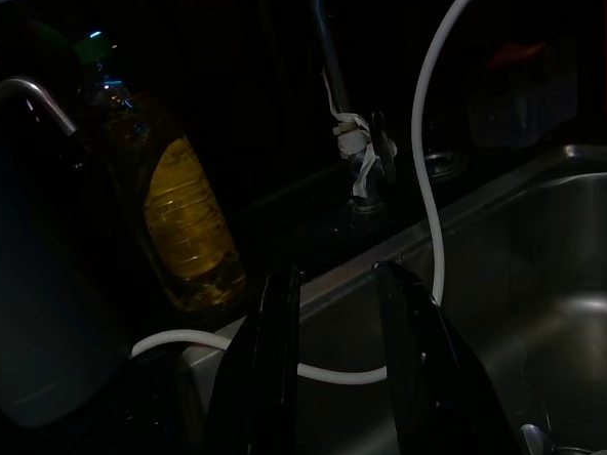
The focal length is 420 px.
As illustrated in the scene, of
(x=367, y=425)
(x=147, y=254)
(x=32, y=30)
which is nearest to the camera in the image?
(x=32, y=30)

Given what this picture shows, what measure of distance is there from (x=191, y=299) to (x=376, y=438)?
25.1 cm

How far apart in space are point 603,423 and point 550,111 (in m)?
0.364

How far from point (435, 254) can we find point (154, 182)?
29.5cm

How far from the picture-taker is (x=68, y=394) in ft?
1.088

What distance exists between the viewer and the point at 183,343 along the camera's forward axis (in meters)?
0.395

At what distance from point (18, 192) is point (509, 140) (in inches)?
20.95

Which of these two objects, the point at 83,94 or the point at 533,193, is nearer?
the point at 83,94

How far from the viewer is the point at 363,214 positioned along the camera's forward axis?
0.495 m

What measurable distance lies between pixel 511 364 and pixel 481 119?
1.011ft

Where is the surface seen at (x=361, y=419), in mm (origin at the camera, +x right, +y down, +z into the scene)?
(62, 207, 452)

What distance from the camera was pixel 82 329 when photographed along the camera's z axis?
0.337m

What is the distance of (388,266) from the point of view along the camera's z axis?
0.107m

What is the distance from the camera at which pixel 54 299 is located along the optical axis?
0.320 metres

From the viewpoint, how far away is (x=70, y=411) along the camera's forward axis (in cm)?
33.6

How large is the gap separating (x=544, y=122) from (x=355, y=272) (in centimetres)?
32.5

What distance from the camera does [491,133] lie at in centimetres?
54.1

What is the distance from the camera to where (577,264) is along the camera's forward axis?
1.676ft

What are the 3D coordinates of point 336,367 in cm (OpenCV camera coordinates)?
(3.5, 14.6, 43.9)

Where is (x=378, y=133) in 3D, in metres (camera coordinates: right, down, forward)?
(0.075, -0.094, 0.413)

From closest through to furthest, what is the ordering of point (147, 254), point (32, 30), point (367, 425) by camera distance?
point (32, 30)
point (147, 254)
point (367, 425)

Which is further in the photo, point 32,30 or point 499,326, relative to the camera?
point 499,326
